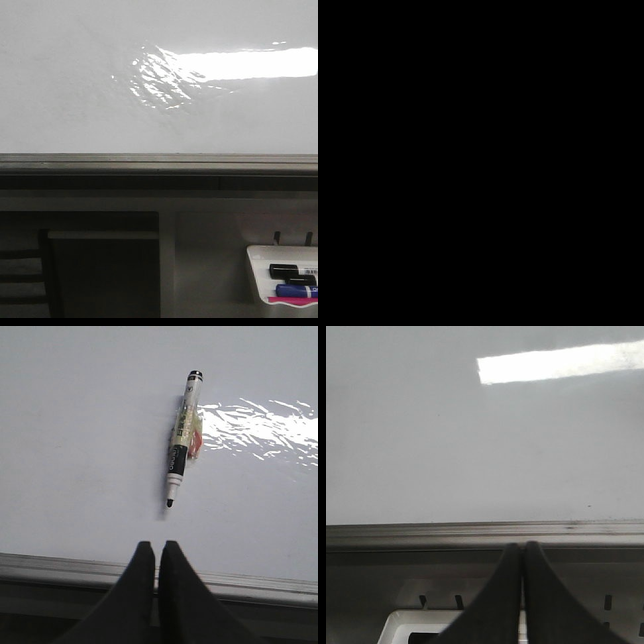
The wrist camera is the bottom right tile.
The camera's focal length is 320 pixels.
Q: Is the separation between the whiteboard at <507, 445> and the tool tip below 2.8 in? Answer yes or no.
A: No.
